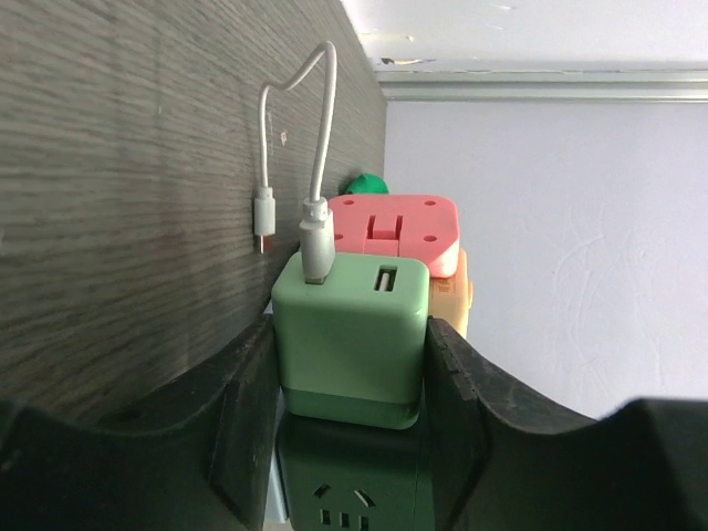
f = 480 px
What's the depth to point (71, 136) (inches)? approx. 3.6 in
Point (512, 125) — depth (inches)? approx. 23.8 in
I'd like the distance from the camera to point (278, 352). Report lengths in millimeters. approx. 131 mm
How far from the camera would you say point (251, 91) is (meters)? approx. 0.174 m
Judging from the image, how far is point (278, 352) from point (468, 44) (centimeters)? approx. 47.1 cm
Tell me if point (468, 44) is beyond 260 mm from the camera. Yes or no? yes
